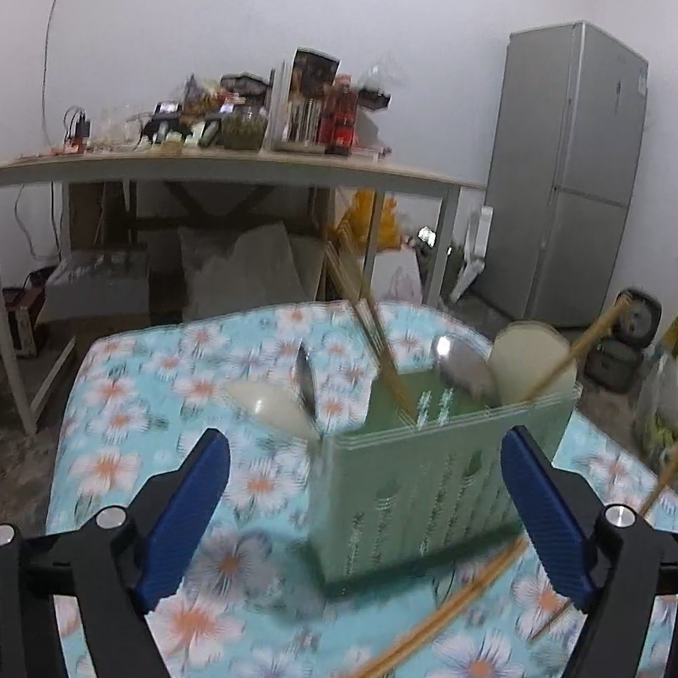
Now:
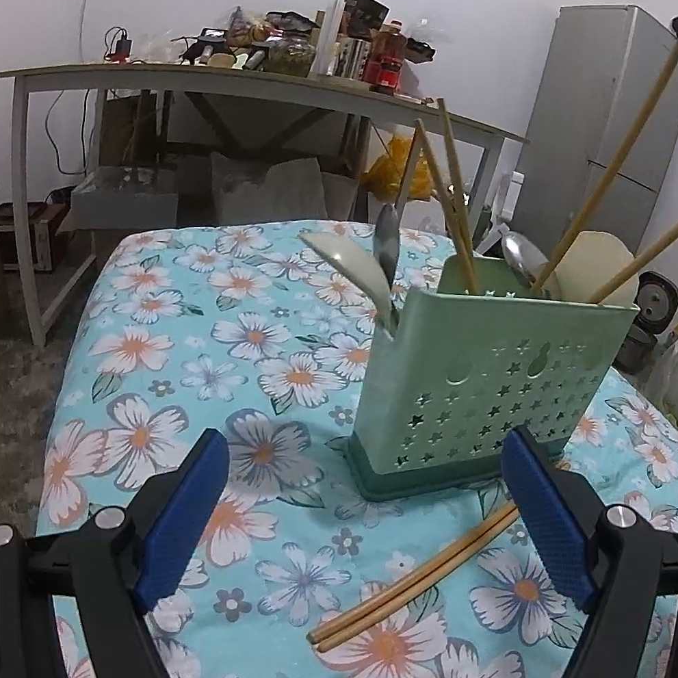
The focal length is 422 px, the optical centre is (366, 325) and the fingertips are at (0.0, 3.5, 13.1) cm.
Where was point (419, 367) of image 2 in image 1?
[347, 497]
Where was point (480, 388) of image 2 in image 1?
[414, 499]
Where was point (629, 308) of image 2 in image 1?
[568, 395]
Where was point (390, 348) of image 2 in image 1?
[322, 476]
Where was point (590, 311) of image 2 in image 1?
[519, 412]
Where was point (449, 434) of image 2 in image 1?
[393, 538]
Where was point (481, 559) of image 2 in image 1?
[435, 645]
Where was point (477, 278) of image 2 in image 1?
[407, 391]
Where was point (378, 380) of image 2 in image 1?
[318, 499]
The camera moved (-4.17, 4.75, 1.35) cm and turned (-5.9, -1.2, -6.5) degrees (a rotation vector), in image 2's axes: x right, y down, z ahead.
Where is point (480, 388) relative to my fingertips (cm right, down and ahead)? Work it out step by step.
Same point in image 1: (414, 499)
Lens distortion: small
Corrected for the turn = (414, 499) rotated by (5.9, 1.2, 6.5) degrees = (404, 455)
Shift in x = 404 - 480 = -76 px
Pixels from centre = 404 - 366 = 38 px
Depth = (focal length · move right - pixels from centre · move ahead) / shift = (422 · (-4.17) - 38 · 1.35) / (-76) = (-1759.74 - 51.3) / (-76) = -1811.04 / (-76) = 23.8 cm
Right of the camera ≈ 6.7 cm
Down from the camera ≈ 3.6 cm
Offset = (right, down, depth) - fingertips = (6.7, 3.6, 23.8) - (0.0, 3.5, 13.1) = (6.7, 0.1, 10.7) cm
Between the fingers? no
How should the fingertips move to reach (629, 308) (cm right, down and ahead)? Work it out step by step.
Same point in image 1: (568, 395)
Lens distortion: too large to triangulate
Depth by eye ≈ 24.6 cm
Right of the camera ≈ 17.9 cm
Down from the camera ≈ -1.2 cm
Offset = (right, down, depth) - fingertips = (17.9, -1.2, 24.6) - (0.0, 3.5, 13.1) = (17.9, -4.7, 11.5) cm
Between the fingers? no
